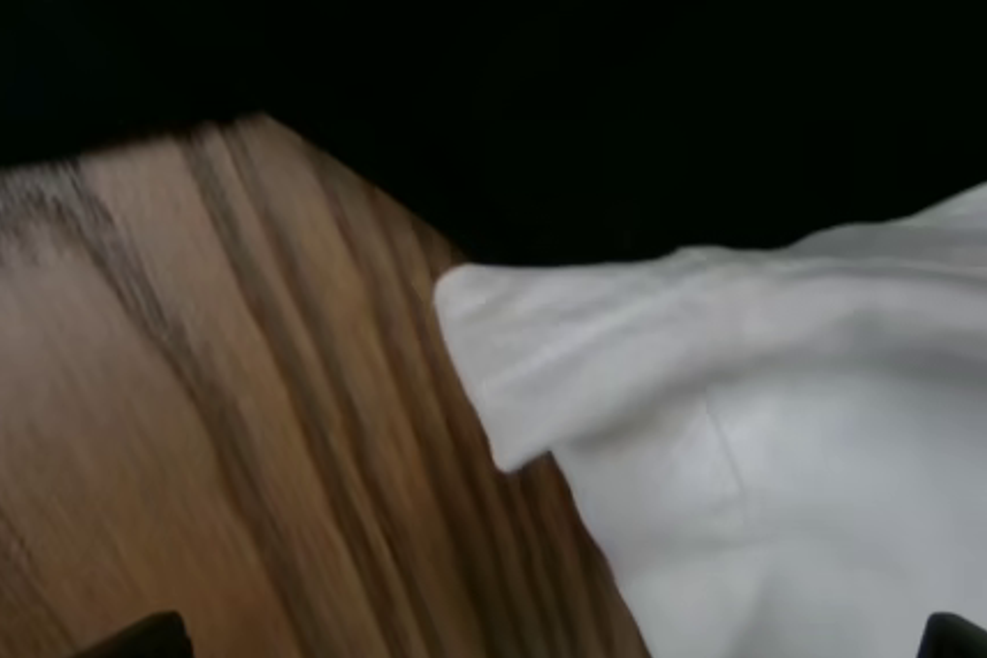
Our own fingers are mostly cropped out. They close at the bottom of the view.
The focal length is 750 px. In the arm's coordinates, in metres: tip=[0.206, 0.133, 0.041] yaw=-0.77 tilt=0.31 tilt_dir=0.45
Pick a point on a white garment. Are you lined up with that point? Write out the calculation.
White garment: pixel (893, 422)
Spot straight below the gripper: (524, 508)
Error right in the picture ≈ 0.077 m
Error up in the picture ≈ 0.016 m
Picture right, in the arm's axes = (cos(yaw), sin(yaw)) = (cos(-0.77), sin(-0.77)) = (0.718, -0.696)
Picture up, in the arm's axes = (-sin(yaw), cos(yaw)) = (0.696, 0.718)
Move = error right × picture right + error up × picture up = 0.077 × (0.718, -0.696) + 0.016 × (0.696, 0.718) = (0.066, -0.042) m
Goal = tip + move = (0.206, 0.133) + (0.066, -0.042) = (0.272, 0.091) m
Length of the move = √(0.066² + (-0.042)²) = 0.078 m
Lined up (within 0.02 m)? 0.078 ≥ 0.02, so no
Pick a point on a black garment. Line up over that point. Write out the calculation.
Black garment: pixel (601, 118)
Spot straight below the gripper: (524, 508)
Error right in the picture ≈ 0.012 m
Error up in the picture ≈ 0.075 m
Picture right, in the arm's axes = (cos(yaw), sin(yaw)) = (cos(-0.77), sin(-0.77)) = (0.718, -0.696)
Picture up, in the arm's axes = (-sin(yaw), cos(yaw)) = (0.696, 0.718)
Move = error right × picture right + error up × picture up = 0.012 × (0.718, -0.696) + 0.075 × (0.696, 0.718) = (0.061, 0.045) m
Goal = tip + move = (0.206, 0.133) + (0.061, 0.045) = (0.267, 0.178) m
Length of the move = √(0.061² + 0.045²) = 0.076 m
Lined up to begin with (within 0.02 m)? 0.076 ≥ 0.02, so no
